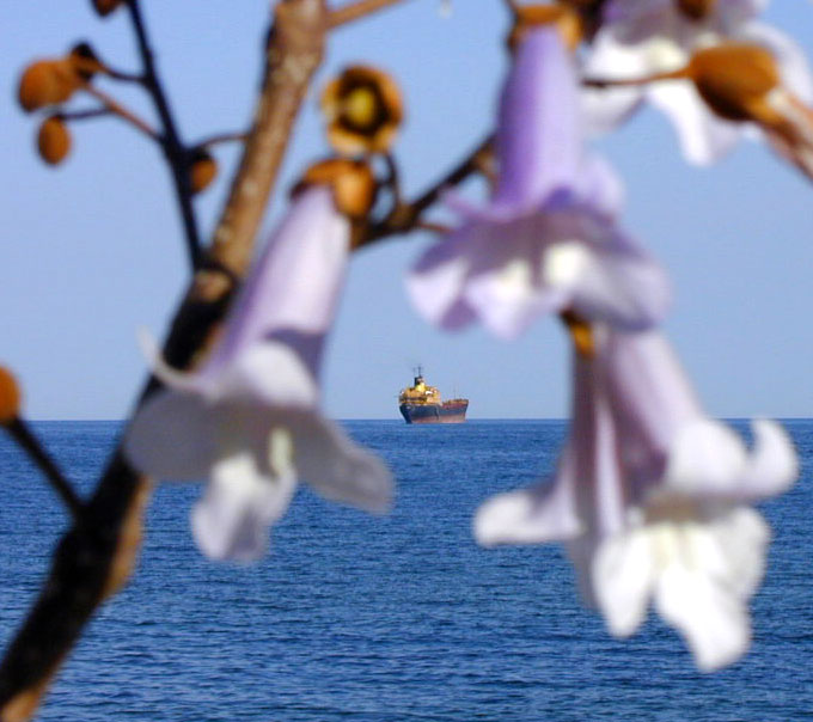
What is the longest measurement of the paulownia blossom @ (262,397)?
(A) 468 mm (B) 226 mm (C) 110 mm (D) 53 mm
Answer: (D)
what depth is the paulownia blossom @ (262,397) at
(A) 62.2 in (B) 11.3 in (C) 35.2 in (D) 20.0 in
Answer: (B)
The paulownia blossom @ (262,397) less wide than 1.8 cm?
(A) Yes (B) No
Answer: (B)
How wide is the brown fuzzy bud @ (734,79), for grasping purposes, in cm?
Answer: 1.1 cm
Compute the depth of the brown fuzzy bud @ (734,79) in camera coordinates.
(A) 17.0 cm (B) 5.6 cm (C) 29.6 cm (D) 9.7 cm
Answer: (C)
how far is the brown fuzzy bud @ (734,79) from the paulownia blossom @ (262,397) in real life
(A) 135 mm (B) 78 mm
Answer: (B)
